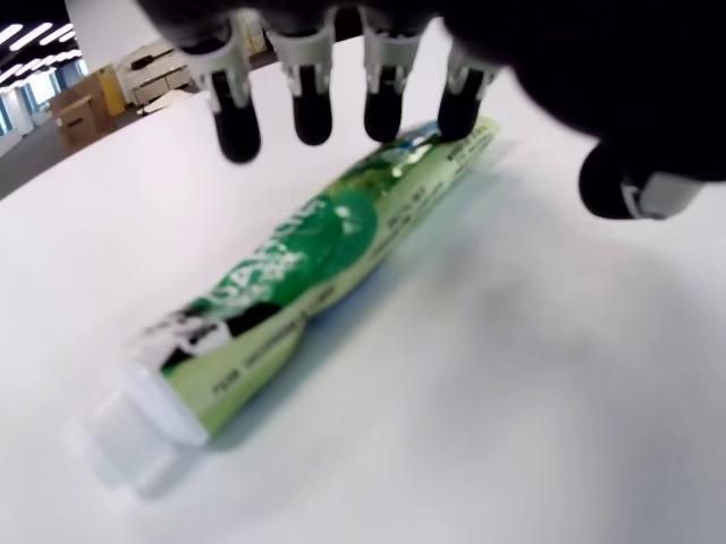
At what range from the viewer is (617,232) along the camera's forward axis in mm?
120

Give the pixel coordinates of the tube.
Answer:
(306, 288)
